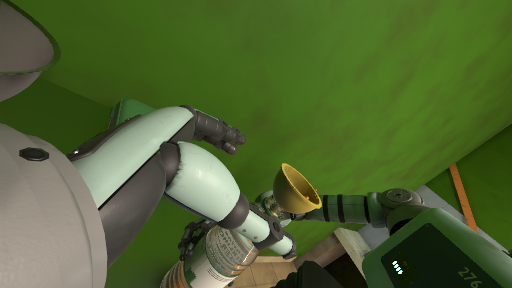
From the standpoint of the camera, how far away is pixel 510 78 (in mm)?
1200

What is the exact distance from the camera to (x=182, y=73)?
54.5 centimetres

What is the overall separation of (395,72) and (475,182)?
1769 mm

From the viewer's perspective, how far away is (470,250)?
310 millimetres

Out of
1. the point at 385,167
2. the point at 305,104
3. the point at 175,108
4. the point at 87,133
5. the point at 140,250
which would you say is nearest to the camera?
the point at 175,108

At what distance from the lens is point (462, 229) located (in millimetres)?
356

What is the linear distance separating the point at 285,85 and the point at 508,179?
2273 mm

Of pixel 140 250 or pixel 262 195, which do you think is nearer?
pixel 140 250

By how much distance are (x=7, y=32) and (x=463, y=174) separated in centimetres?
281.1

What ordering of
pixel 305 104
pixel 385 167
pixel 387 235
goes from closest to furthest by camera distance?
1. pixel 305 104
2. pixel 385 167
3. pixel 387 235

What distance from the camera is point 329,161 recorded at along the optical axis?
109.0cm

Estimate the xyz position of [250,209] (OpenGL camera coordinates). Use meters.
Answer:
(-0.003, -0.033, -0.097)

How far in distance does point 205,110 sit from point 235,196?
23.21 inches

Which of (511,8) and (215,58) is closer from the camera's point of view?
(215,58)

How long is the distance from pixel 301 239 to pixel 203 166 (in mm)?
1921

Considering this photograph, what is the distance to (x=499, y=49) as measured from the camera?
0.976 metres

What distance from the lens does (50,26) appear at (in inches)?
15.84

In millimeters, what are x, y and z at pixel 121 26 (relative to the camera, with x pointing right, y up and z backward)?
(-309, 270, -440)

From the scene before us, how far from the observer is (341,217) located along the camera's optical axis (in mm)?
586

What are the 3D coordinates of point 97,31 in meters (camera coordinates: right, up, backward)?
(-0.357, 0.254, -0.431)

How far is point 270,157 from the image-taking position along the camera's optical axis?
2.942 feet

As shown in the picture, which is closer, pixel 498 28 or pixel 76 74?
pixel 76 74

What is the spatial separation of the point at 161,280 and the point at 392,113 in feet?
3.873
